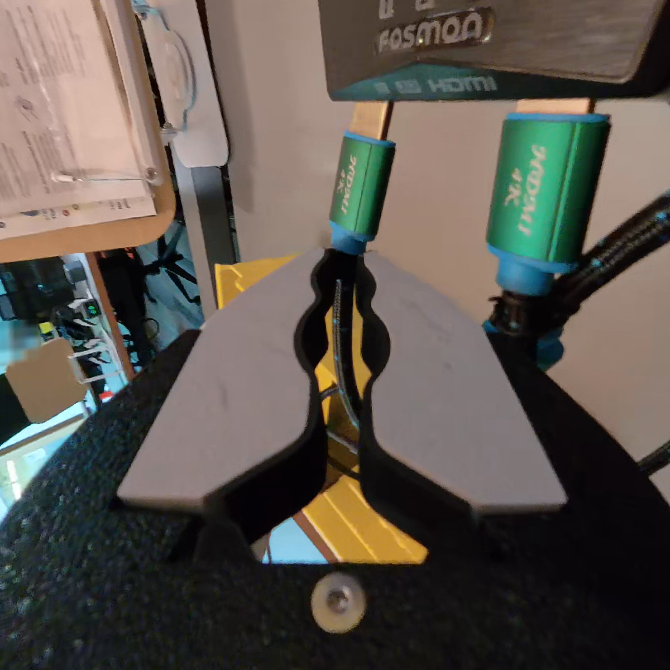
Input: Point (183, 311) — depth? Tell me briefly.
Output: 3.513 m, roughly.
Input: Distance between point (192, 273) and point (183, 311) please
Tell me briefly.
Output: The distance is about 0.661 m.
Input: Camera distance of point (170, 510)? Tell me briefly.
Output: About 0.065 m from the camera.
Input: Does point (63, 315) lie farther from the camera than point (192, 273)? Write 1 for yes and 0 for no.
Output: 0
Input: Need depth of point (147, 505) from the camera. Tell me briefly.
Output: 0.065 m, roughly.
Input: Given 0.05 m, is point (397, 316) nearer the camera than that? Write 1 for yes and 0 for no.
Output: 0
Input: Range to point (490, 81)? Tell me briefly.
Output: Roughly 0.079 m.
